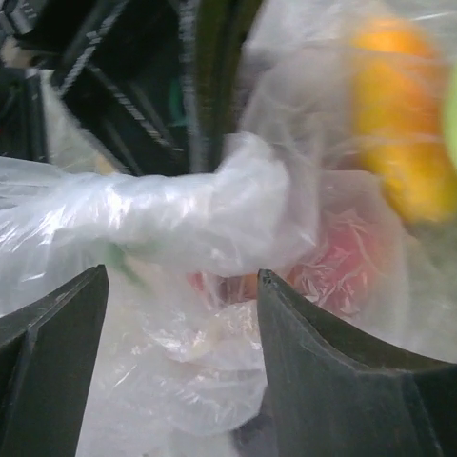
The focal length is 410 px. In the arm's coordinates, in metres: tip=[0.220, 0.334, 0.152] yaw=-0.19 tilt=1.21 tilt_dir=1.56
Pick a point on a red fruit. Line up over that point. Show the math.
Red fruit: at (346, 257)
Going straight down, the gripper lands at: (278, 312)
Offset right in the image ≈ 0.048 m
Offset up in the image ≈ 0.025 m
Image right, in the arm's axes = (cos(yaw), sin(yaw)) = (cos(-0.19), sin(-0.19)) = (0.982, -0.189)
Image up, in the arm's axes = (-sin(yaw), cos(yaw)) = (0.189, 0.982)
Move = offset right * image right + offset up * image up = 0.048 * (0.982, -0.189) + 0.025 * (0.189, 0.982) = (0.052, 0.015) m
New position = tip + move = (0.220, 0.334) + (0.052, 0.015) = (0.272, 0.349) m
Length of the move = sqrt(0.052^2 + 0.015^2) = 0.054 m
Lined up before moving (within 0.02 m)? 0.054 >= 0.02, so no
